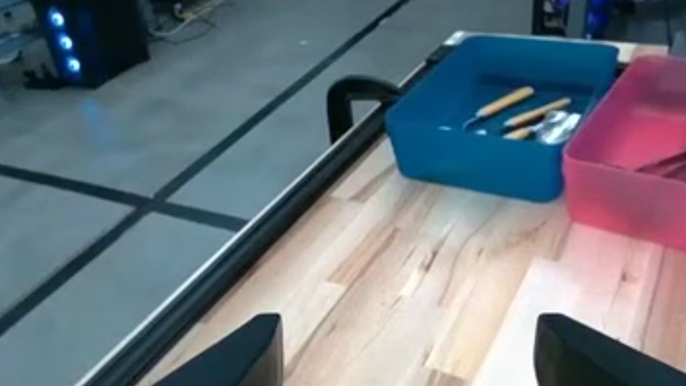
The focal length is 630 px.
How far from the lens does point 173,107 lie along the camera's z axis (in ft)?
9.750

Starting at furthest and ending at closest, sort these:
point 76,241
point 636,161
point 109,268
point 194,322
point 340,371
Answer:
point 76,241, point 109,268, point 636,161, point 194,322, point 340,371

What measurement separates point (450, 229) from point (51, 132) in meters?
2.769

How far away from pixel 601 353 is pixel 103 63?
141.25 inches

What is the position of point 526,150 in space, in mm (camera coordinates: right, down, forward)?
(164, -38, 565)

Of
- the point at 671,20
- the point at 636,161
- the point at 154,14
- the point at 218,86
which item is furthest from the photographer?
the point at 154,14

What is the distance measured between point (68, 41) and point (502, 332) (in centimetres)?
326.9

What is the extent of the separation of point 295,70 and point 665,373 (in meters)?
3.137

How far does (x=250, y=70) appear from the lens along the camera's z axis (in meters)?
3.218

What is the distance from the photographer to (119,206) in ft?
7.521

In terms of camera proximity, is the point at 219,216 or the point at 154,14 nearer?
the point at 219,216

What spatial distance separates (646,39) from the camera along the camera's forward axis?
8.216 feet

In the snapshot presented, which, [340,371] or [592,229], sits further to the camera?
[592,229]

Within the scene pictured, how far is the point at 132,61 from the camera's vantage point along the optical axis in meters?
3.484

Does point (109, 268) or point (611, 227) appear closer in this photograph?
point (611, 227)

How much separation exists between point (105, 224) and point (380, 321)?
6.315 ft

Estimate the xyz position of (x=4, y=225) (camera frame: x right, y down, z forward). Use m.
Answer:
(-1.236, 0.123, 2.292)

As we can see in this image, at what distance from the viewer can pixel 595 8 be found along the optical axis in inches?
90.90

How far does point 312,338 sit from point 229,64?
301.7 cm

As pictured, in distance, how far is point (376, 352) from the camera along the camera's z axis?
0.457 meters

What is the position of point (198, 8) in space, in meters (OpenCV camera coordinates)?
(-0.935, -1.185, 4.149)

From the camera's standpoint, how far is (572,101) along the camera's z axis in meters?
0.740

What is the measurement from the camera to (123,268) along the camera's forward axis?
1.979m
